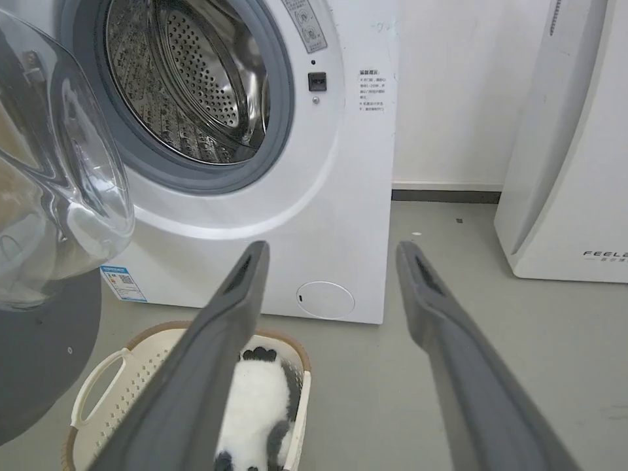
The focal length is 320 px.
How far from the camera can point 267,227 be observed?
21.02 inches

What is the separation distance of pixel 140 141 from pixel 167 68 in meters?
0.21

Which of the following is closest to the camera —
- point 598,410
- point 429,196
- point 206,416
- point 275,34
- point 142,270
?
point 206,416

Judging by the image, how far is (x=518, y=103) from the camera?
79.1cm

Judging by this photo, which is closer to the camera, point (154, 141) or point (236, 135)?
point (154, 141)

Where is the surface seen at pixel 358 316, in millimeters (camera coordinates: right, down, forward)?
(89, 161, 636)

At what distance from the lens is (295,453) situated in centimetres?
36.0

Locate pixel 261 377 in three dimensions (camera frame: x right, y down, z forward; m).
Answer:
(-0.076, 0.204, 0.466)

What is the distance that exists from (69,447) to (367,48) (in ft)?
1.93

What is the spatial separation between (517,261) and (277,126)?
60.3 cm

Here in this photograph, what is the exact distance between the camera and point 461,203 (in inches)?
39.17

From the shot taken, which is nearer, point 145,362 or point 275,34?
point 275,34

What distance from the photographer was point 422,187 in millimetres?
994

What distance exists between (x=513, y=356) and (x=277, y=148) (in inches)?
22.33

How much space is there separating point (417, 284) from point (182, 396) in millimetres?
65

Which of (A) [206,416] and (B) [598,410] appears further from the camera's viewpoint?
(B) [598,410]

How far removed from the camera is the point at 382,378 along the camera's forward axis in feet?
1.92

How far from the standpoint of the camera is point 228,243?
22.48 inches

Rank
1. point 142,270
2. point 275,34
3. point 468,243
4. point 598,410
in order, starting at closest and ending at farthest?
1. point 275,34
2. point 598,410
3. point 142,270
4. point 468,243

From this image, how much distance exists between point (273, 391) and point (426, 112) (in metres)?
0.78

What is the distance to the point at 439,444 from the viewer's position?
1.581ft

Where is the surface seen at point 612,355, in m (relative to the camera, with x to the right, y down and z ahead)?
(0.557, 0.225, 0.561)

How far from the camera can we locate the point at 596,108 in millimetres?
458
